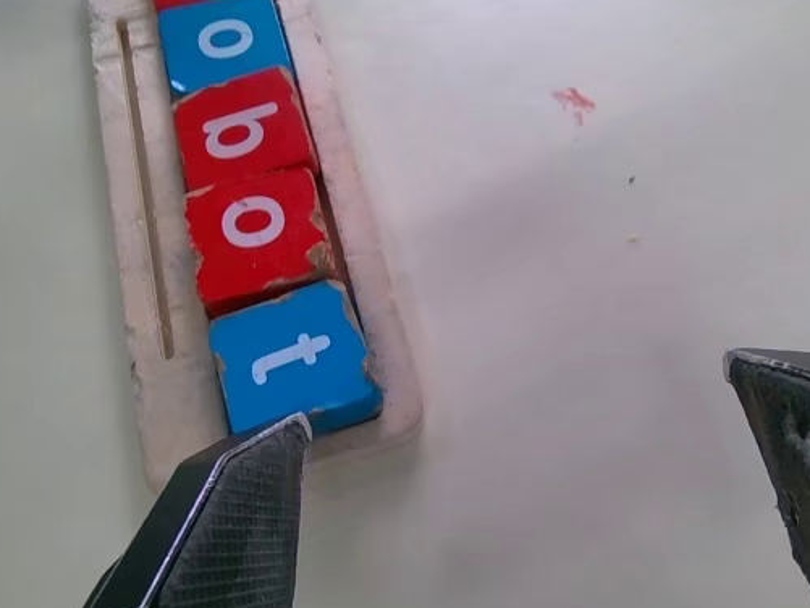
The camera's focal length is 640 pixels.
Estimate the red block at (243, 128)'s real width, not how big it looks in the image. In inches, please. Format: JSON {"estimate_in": 1.2}
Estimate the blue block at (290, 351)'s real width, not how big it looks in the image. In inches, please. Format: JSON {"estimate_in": 1.2}
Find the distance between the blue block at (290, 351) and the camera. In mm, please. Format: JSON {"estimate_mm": 134}
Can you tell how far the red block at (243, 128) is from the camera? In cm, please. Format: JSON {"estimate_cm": 15.3}
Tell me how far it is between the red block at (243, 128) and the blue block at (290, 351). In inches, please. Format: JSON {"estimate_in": 2.3}
